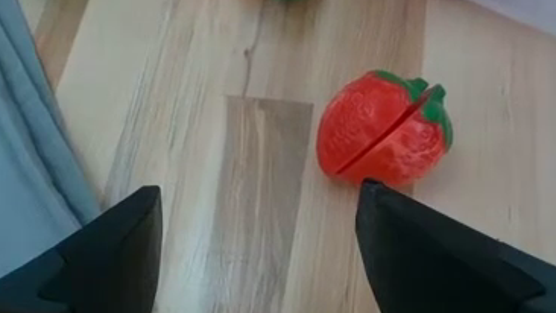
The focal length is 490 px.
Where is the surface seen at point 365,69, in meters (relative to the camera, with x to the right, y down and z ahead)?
(0.038, -0.040, 0.226)

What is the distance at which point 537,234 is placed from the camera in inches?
7.76

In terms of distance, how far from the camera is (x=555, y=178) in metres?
0.20

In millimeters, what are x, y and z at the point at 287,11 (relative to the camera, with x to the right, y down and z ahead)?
(4, -72, 241)

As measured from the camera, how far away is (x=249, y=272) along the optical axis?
0.20 metres

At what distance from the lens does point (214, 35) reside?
0.24m

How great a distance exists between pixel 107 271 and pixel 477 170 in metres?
0.17

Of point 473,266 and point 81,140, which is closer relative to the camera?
point 473,266

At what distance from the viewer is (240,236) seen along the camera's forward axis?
0.21 m

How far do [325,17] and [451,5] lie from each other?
0.185 ft

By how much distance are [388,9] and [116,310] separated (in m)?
0.20

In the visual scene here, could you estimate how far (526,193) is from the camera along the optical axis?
7.95 inches

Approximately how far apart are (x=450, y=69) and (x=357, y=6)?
0.169 feet

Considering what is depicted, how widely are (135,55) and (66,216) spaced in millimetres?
90

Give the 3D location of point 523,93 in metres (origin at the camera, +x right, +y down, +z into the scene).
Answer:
(0.099, -0.026, 0.215)

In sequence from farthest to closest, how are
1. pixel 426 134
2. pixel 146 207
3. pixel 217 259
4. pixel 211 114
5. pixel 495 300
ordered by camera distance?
pixel 211 114, pixel 217 259, pixel 426 134, pixel 146 207, pixel 495 300

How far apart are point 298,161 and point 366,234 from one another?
113mm

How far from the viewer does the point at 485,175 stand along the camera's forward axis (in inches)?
8.10

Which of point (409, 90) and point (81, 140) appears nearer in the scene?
point (409, 90)

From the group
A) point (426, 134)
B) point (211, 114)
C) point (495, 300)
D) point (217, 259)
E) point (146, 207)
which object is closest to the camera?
point (495, 300)

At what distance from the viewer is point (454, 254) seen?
7.6 cm

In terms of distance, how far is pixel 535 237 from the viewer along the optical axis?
19.7cm

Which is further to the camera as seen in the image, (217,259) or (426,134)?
(217,259)
